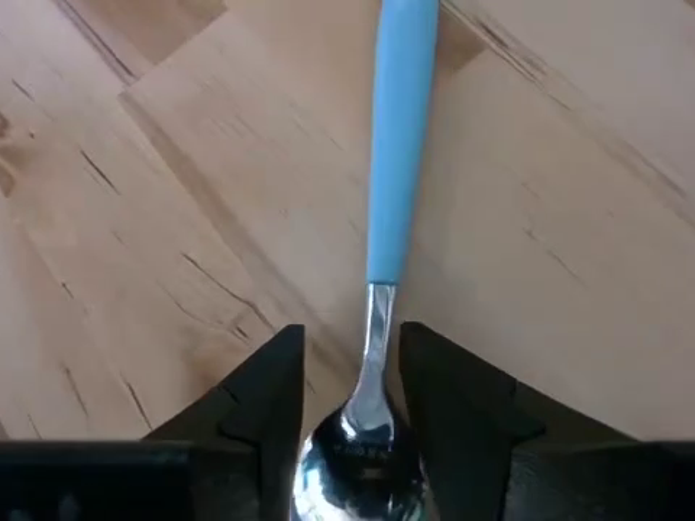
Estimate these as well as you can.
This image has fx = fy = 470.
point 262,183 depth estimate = 11.5 centimetres
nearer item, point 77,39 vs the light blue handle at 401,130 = the light blue handle at 401,130
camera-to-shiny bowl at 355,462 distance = 9.4 centimetres
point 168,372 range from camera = 10.6 centimetres
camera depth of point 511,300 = 10.3 centimetres
